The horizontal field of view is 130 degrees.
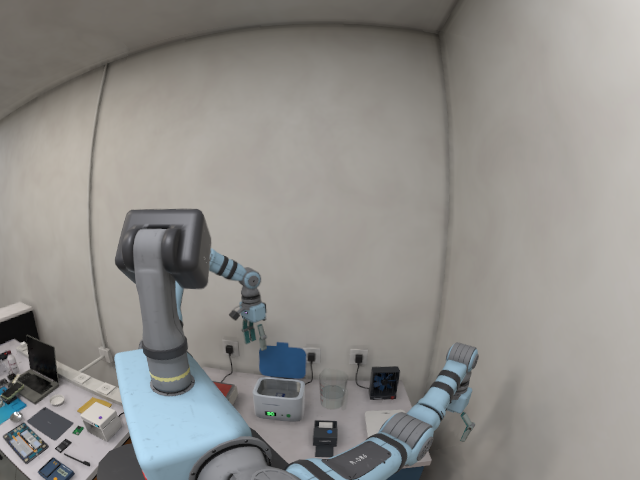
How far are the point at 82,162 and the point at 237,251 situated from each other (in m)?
1.167

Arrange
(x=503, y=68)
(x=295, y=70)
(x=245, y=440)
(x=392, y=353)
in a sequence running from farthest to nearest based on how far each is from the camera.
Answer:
(x=392, y=353) → (x=295, y=70) → (x=503, y=68) → (x=245, y=440)

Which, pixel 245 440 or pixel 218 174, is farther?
pixel 218 174

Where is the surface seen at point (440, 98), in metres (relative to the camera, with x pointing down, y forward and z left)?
(-0.650, 1.100, -0.554)

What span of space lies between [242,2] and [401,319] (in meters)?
1.604

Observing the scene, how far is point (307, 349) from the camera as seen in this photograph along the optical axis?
123.8 centimetres

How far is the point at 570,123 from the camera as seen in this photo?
399 millimetres

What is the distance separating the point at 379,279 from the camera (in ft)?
3.931

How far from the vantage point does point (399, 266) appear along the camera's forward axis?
1188mm

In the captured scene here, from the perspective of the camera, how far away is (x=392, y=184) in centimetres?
115.4

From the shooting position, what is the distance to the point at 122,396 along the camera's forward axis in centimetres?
27.6

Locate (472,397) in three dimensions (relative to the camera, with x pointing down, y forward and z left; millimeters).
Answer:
(549, 774, -532)

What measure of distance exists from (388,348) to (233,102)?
1352 millimetres

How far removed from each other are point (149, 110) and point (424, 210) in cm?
144.2

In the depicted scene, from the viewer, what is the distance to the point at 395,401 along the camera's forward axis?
1068 mm

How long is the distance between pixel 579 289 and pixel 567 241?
0.357ft

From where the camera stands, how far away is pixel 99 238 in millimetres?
1250

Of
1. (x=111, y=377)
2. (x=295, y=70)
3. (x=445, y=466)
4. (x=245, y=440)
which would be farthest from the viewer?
(x=111, y=377)

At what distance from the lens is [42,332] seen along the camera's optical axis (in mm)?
1372

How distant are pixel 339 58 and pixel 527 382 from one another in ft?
4.595

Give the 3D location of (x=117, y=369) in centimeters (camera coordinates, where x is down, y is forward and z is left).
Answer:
(20.6, 33.4, 32.3)

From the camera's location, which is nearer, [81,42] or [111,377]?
[81,42]
